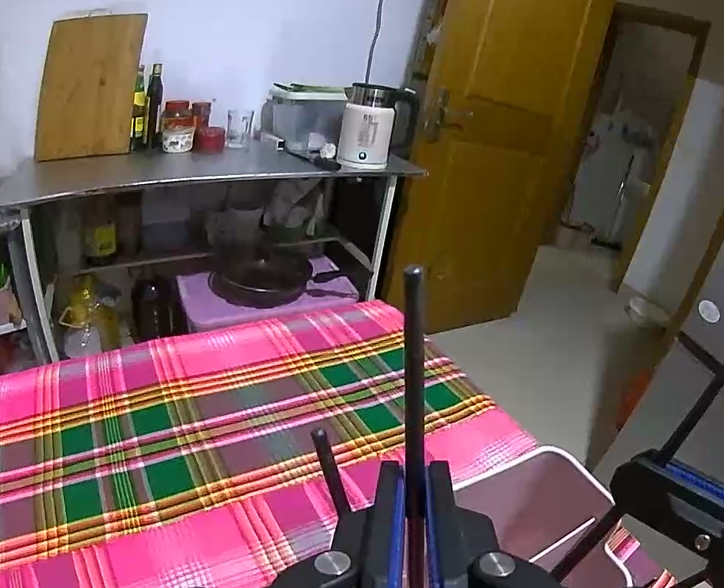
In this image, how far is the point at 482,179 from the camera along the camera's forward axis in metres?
1.601

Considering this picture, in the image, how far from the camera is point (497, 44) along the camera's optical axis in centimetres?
131.5

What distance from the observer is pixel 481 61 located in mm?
1326

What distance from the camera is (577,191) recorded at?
327.4cm

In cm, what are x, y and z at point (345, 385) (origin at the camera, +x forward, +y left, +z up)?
(47.5, 1.8, -9.7)

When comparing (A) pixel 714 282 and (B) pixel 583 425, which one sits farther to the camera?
(B) pixel 583 425

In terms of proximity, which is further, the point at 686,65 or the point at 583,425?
the point at 686,65

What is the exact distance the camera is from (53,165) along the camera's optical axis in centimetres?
105.7

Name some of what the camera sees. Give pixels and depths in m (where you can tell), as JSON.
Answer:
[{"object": "thin black utensil", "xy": [414, 358]}, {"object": "pink plaid cloth", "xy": [93, 432], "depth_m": 0.358}, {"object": "open door", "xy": [519, 86], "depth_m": 1.458}, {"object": "pink bin", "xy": [560, 454], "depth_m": 0.229}, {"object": "steel counter", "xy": [203, 178], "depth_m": 1.026}]

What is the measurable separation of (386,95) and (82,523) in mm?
1186

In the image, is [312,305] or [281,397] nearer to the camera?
[281,397]

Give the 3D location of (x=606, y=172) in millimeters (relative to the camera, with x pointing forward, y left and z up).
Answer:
(3310, -1999, 1089)

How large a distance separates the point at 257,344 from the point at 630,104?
3800 millimetres

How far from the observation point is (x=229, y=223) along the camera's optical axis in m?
1.461

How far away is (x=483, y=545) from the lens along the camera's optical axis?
0.078 m

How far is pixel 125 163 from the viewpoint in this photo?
1093 mm

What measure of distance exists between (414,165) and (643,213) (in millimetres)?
2018

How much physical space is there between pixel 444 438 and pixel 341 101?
1142 millimetres
